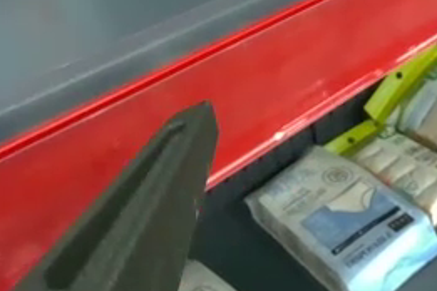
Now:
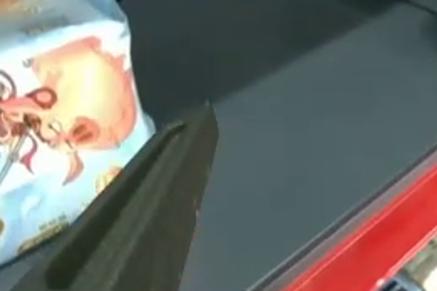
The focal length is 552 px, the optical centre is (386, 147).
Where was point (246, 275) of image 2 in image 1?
[175, 16]
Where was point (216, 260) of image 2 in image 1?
[133, 4]
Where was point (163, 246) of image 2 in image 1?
on the gripper
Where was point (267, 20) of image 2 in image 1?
out of view
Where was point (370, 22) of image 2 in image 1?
out of view
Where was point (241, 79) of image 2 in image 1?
out of view
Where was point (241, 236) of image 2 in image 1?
out of view
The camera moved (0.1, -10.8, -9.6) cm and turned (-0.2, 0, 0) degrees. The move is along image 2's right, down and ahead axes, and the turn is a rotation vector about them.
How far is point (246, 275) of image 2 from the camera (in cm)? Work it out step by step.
Same point in image 1: (175, 16)
Lens distortion: small
Corrected for the turn = (175, 16) rotated by (0.2, 0, 0) degrees = (175, 14)
Parallax in y = 14 − 275 = -261 px
Pixels from centre = 14 − 147 = -133 px
Depth = (focal length × move down − pixels from centre × move ahead) / parallax = (552 × (-10.8) − (-133) × (-9.6)) / (-261) = (-5961.6 − 1276.8) / (-261) = -7238.4 / (-261) = 27.7 cm
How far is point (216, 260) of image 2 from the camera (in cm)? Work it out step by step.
Same point in image 1: (133, 4)
Lens distortion: small
Corrected for the turn = (133, 4) rotated by (0.2, 0, 0) degrees = (133, 2)
Parallax in y = 2 − 260 = -258 px
Pixels from centre = 2 − 147 = -145 px
Depth = (focal length × move down − pixels from centre × move ahead) / parallax = (552 × (-10.8) − (-145) × (-9.6)) / (-258) = (-5961.6 − 1392) / (-258) = -7353.6 / (-258) = 28.5 cm
